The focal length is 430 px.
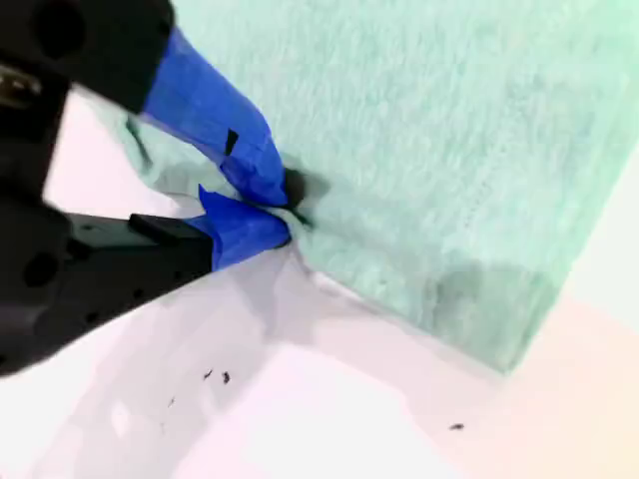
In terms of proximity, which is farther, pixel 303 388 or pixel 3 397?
pixel 3 397

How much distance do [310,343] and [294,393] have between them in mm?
17

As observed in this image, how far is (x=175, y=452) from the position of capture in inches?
5.92

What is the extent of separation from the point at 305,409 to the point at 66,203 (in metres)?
0.15

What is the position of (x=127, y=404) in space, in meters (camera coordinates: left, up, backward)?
(0.080, -0.071, -0.164)

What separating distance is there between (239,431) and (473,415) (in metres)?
0.07

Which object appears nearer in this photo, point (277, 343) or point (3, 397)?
point (277, 343)

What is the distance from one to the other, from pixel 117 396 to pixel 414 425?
0.386 feet

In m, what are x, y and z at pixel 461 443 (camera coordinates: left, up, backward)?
(-0.030, -0.058, -0.109)

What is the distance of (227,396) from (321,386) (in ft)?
0.12

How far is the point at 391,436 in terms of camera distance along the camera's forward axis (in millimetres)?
117

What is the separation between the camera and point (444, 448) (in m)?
0.11

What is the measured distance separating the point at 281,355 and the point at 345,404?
0.086 feet

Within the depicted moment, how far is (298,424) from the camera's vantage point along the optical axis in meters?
0.13

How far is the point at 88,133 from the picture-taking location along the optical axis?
0.19 m

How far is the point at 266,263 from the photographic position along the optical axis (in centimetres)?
14.3

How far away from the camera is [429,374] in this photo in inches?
4.54

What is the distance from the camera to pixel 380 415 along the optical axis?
0.12m

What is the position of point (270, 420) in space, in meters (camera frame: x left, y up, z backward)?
(0.022, -0.065, -0.134)

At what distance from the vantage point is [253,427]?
137 mm

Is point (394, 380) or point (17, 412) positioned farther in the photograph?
point (17, 412)
